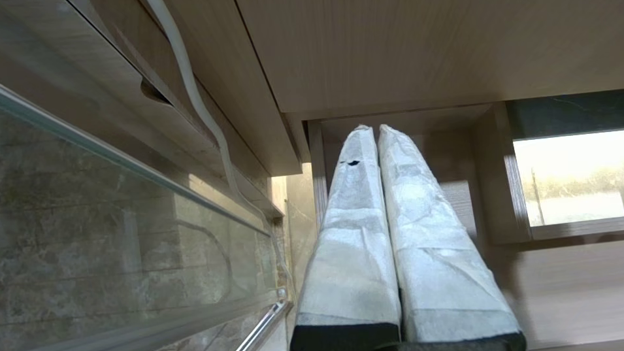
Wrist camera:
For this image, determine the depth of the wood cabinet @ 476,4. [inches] The camera is 7.4 inches from the wood cabinet @ 476,4.
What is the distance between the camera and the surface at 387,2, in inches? Its depth is about 7.2 inches.
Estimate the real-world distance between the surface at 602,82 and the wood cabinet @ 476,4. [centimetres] Estimated: 17.7 centimetres.
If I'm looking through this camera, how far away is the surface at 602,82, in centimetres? The depth is 29.8 centimetres.
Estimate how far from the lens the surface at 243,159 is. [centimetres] Somewhere near 33.6 centimetres.
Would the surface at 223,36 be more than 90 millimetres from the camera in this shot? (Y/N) Y
